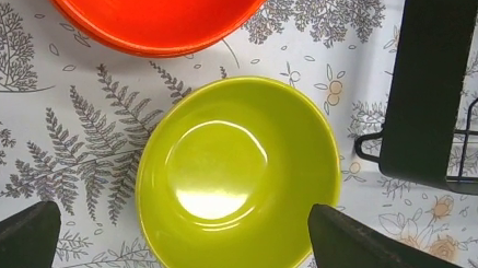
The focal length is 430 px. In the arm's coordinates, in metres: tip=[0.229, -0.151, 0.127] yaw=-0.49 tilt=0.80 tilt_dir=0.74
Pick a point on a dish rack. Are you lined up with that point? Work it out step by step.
Dish rack: at (471, 117)
Spot straight below the gripper: (141, 183)
Error right in the image ≈ 0.261 m
Error up in the image ≈ 0.031 m
Image right, in the arm's axes = (cos(yaw), sin(yaw)) = (cos(-0.49), sin(-0.49)) = (0.882, -0.471)
Image up, in the arm's axes = (-sin(yaw), cos(yaw)) = (0.471, 0.882)
Move = error right × image right + error up × image up = 0.261 × (0.882, -0.471) + 0.031 × (0.471, 0.882) = (0.245, -0.096) m
Goal = tip + move = (0.229, -0.151) + (0.245, -0.096) = (0.474, -0.247) m
Distance to move = √(0.245² + (-0.096)²) = 0.263 m
Lined up (within 0.02 m)? 0.263 ≥ 0.02, so no
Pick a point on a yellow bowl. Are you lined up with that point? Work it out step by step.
Yellow bowl: at (237, 163)
Spot straight below the gripper: (141, 183)
Error right in the image ≈ 0.066 m
Error up in the image ≈ 0.004 m
Image right, in the arm's axes = (cos(yaw), sin(yaw)) = (cos(-0.49), sin(-0.49)) = (0.882, -0.471)
Image up, in the arm's axes = (-sin(yaw), cos(yaw)) = (0.471, 0.882)
Move = error right × image right + error up × image up = 0.066 × (0.882, -0.471) + 0.004 × (0.471, 0.882) = (0.060, -0.028) m
Goal = tip + move = (0.229, -0.151) + (0.060, -0.028) = (0.289, -0.179) m
Distance to move = √(0.060² + (-0.028)²) = 0.066 m
Lined up (within 0.02 m)? 0.066 ≥ 0.02, so no
